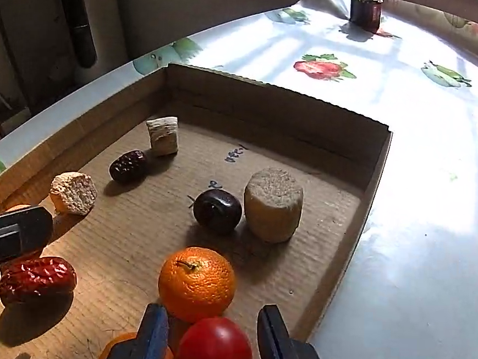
Operator: Taking image rows numbered from the bottom, is the row of the tan cylinder at (274, 204) minus the row of the red tomato-like fruit at (215, 355) negative or positive?
Robot: positive
Operator: If a function returns true when its first argument is farther from the camera, does `check(the red tomato-like fruit at (215, 355), the dark plum at (218, 209))` return true?
Robot: no
